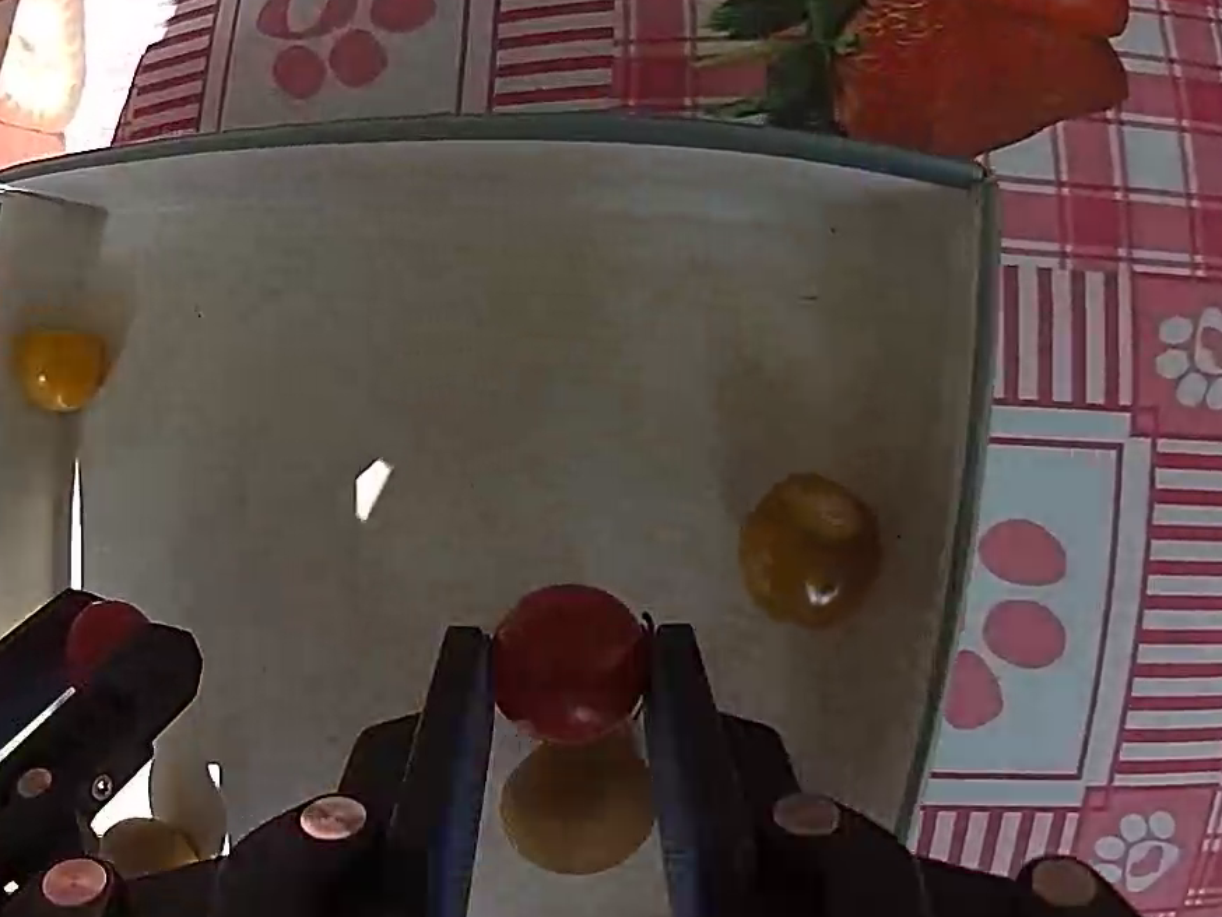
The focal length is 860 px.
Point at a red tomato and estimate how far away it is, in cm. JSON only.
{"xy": [565, 647], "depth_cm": 11.4}
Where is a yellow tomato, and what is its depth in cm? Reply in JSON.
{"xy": [60, 364], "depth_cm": 18.0}
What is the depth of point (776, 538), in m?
0.13
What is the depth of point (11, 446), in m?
0.18
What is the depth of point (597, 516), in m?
0.15
